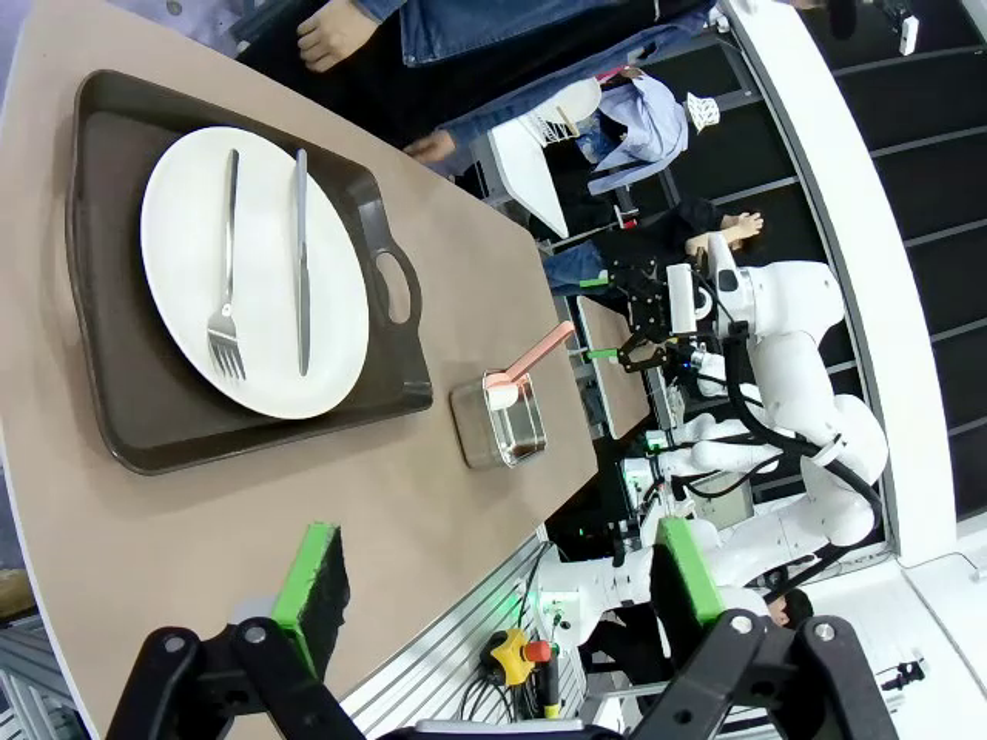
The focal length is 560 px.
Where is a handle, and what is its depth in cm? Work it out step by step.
Position in the image: (563, 330)
Opposite edges: (508, 376), (571, 324)
Size in the image = √((571 - 508)² + (376 - 324)²) = 82 px
Real size ≈ 10.7 cm
Depth = focal length × real size / size in the image = 560 × 10.7 / 82 = 73.1 cm
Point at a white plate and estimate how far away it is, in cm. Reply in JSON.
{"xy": [182, 208], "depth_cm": 36.3}
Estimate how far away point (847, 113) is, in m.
3.686
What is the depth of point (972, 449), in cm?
342.7
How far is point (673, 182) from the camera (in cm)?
468.5
